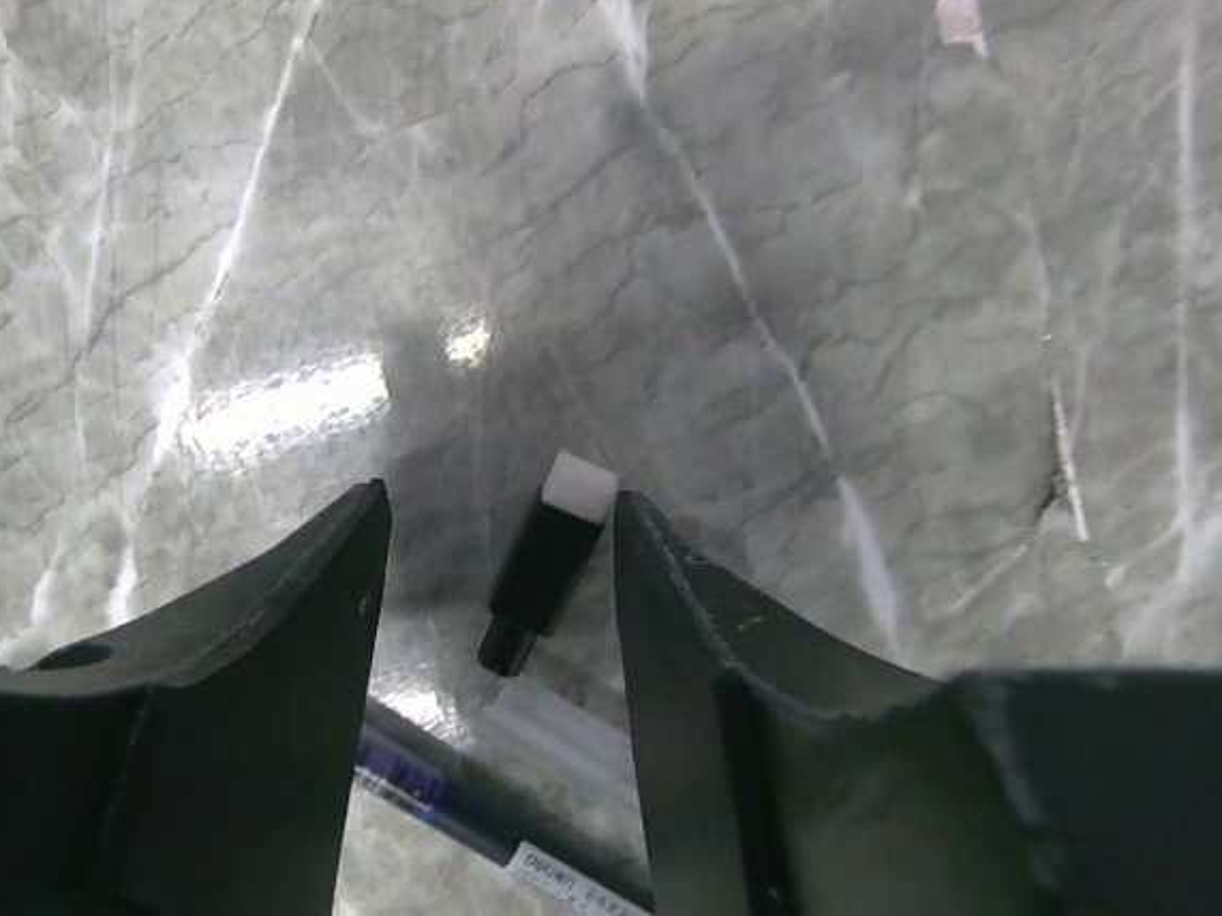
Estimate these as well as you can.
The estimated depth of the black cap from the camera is 153 millimetres.
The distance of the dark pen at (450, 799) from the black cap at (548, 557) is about 51 millimetres.
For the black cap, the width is 14 millimetres.
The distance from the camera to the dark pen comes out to 159 millimetres.
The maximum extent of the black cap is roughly 42 millimetres.
